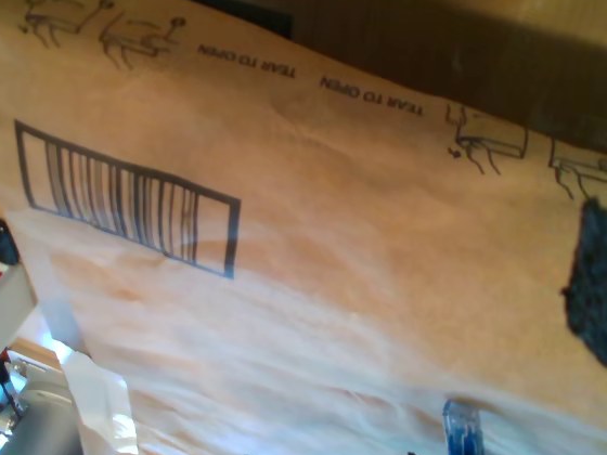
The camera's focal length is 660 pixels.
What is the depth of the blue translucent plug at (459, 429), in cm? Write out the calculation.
Real size ≈ 1.3 cm
Endpoints: (444, 432), (481, 427)
Size in the image = √((481 - 444)² + (432 - 427)²) = 37 px
Distance = focal length × real size / size in the image = 660 × 1.3 / 37 = 23.2 cm
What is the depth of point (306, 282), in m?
0.195
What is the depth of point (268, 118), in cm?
16.9
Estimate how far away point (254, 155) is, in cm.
17.4
